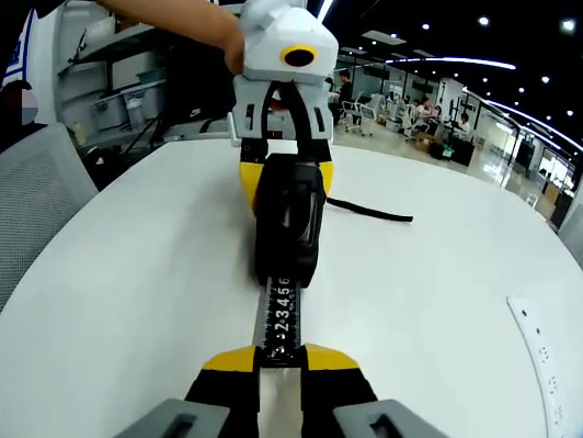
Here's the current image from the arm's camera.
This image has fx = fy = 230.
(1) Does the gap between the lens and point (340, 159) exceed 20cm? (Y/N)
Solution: Y
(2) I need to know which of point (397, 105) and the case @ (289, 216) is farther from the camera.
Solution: Point (397, 105)
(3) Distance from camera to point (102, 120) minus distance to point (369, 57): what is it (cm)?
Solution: -361cm
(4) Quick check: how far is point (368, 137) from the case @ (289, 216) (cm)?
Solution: 442cm
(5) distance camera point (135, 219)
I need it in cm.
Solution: 23cm
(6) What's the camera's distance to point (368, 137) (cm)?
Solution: 403cm
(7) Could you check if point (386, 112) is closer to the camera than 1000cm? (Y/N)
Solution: Y
